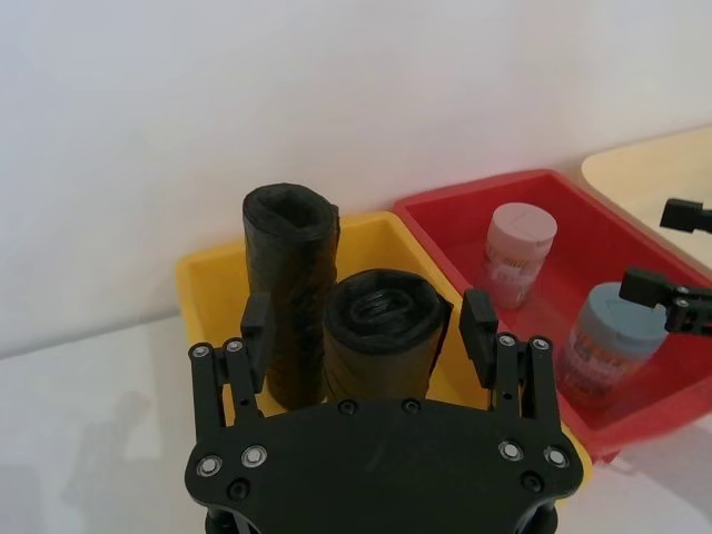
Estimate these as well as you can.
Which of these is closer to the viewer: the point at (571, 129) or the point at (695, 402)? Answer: point at (695, 402)
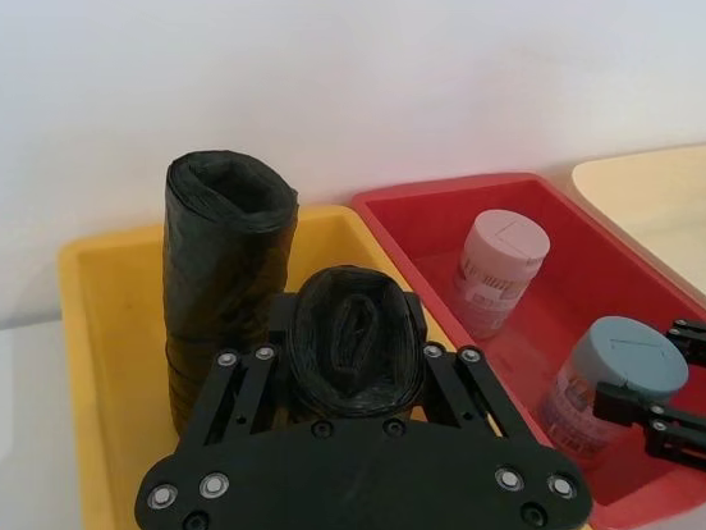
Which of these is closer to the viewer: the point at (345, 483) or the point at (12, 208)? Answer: point at (345, 483)
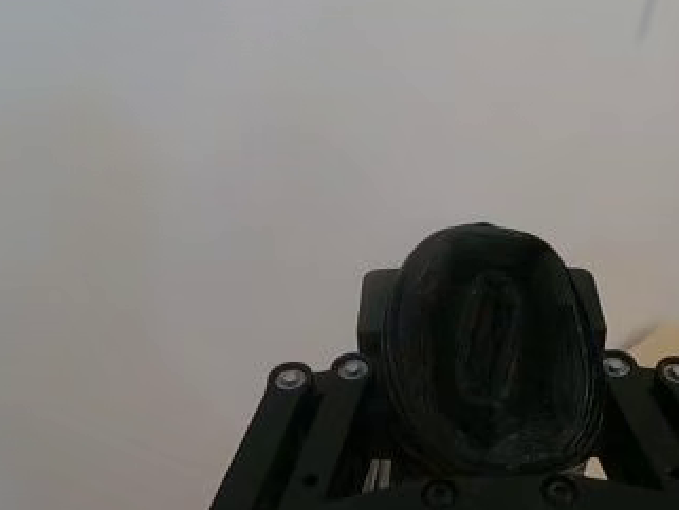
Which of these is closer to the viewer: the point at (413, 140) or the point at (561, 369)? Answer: point at (561, 369)
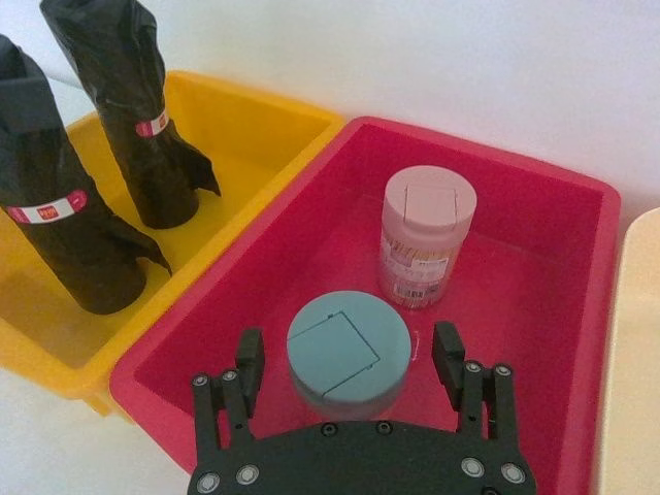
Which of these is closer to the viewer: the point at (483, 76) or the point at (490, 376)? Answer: point at (490, 376)
